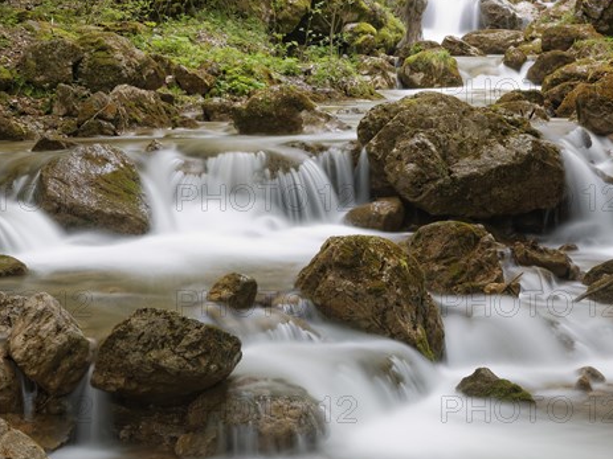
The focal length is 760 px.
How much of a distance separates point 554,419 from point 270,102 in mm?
7786

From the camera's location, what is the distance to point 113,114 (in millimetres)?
12023

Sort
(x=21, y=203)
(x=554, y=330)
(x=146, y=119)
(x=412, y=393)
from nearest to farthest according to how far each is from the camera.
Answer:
(x=412, y=393) → (x=554, y=330) → (x=21, y=203) → (x=146, y=119)

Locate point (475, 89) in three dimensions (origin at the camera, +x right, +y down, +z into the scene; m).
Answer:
(4.13, -3.42, 18.49)

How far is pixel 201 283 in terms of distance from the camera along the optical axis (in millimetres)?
7114

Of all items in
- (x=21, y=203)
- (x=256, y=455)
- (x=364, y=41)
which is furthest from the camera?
(x=364, y=41)

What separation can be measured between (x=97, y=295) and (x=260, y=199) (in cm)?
374

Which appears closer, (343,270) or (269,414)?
(269,414)

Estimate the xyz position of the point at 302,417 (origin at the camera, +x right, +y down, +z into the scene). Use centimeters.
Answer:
(-3, 119, 480)

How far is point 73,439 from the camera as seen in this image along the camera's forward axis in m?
4.68

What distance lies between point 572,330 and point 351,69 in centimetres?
1277

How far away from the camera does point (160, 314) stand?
15.7 ft

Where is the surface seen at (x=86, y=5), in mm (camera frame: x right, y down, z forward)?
(-5227, -5321, 18039)

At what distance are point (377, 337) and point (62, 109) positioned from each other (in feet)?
27.7

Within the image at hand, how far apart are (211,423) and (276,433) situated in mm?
407

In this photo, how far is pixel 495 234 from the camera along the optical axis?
30.4ft

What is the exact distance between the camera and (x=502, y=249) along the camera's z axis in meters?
8.29

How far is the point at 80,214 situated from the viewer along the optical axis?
843 cm

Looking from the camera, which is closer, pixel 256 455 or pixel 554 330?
pixel 256 455

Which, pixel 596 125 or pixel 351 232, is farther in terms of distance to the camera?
pixel 596 125

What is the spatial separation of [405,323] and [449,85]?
46.0ft

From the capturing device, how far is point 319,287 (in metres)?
6.30

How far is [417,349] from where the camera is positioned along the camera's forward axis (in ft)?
19.7
